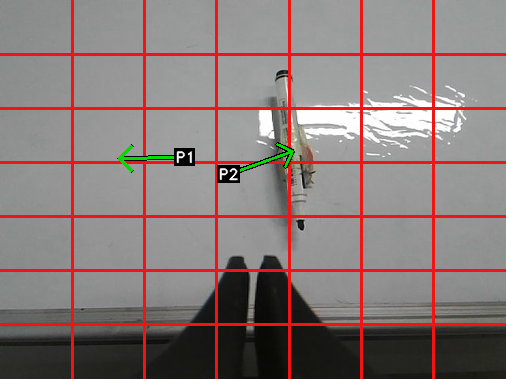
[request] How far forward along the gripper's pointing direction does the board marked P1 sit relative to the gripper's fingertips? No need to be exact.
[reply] 213mm forward.
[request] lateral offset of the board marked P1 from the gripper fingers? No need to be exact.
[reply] It's 108mm to the left.
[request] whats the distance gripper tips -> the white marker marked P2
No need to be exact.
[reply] 198mm, roughly.
